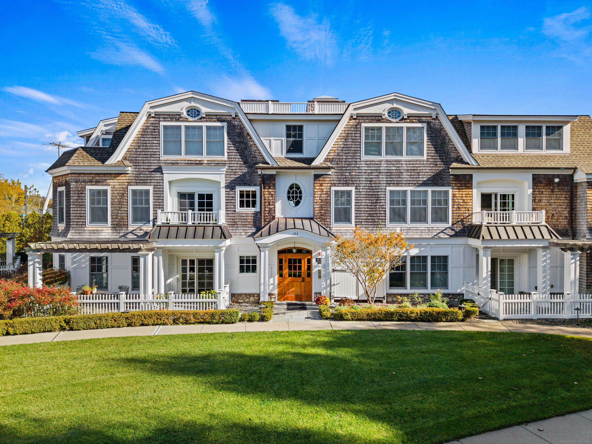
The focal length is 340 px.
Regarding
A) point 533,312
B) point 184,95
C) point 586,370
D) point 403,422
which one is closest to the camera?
point 403,422

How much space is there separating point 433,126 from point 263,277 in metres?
12.1

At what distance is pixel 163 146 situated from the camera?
17953 millimetres

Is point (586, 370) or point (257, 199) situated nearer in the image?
point (586, 370)

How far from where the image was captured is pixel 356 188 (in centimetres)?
1808

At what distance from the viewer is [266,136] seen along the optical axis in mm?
18969

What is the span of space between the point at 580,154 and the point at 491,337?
516 inches

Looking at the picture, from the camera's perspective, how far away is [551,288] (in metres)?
17.8

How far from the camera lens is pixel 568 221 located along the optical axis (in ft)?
58.4

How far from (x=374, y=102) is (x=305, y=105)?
398cm

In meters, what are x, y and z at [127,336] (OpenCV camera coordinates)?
(-6.24, 4.22, 12.48)

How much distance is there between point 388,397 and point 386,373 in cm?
128

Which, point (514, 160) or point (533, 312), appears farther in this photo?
point (514, 160)

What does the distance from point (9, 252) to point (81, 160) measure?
13049 mm

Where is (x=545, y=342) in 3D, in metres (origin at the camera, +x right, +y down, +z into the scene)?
(8.53, 4.12, 11.51)

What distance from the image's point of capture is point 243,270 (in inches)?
711

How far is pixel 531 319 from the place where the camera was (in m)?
14.7

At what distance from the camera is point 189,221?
1711cm

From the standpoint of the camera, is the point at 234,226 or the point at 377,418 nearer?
the point at 377,418

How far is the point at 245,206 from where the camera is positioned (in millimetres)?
18078

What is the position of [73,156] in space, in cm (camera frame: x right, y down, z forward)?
(-1175, -346, 1781)

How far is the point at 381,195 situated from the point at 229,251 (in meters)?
8.71

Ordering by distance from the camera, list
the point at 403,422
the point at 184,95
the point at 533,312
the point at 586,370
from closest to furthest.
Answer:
the point at 403,422
the point at 586,370
the point at 533,312
the point at 184,95
